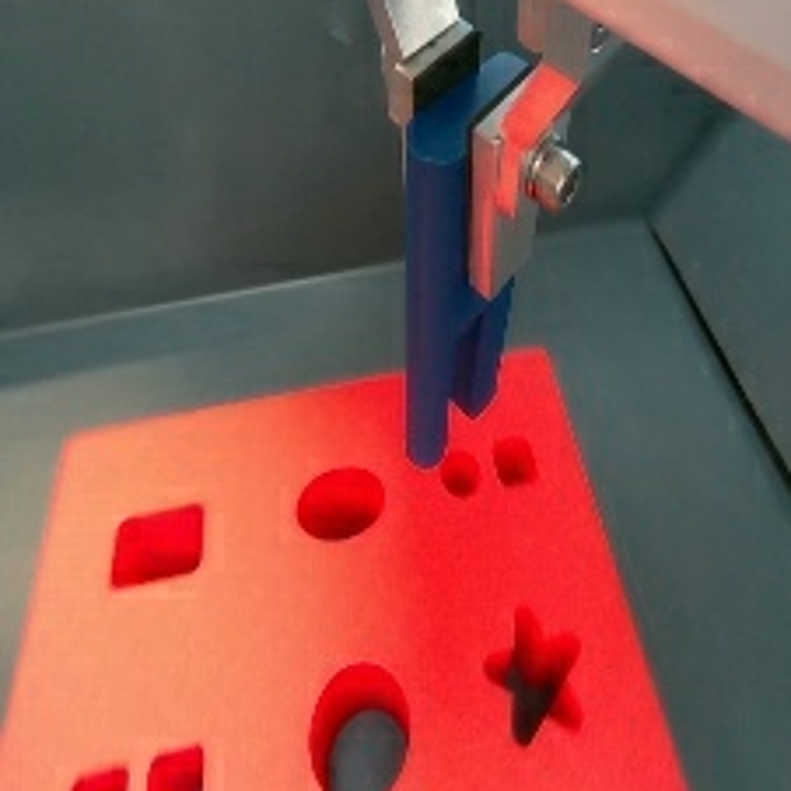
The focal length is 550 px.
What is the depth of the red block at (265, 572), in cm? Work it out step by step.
True size: about 23.1 cm
Opposite edges: (40, 572), (614, 572)
Size in pixels = 614 - 40 = 574 px
Depth = focal length * true size / size in pixels = 550 * 23.1 / 574 = 22.1 cm
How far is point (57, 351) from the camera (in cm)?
33.1
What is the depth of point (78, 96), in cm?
28.7
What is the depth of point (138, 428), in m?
0.249
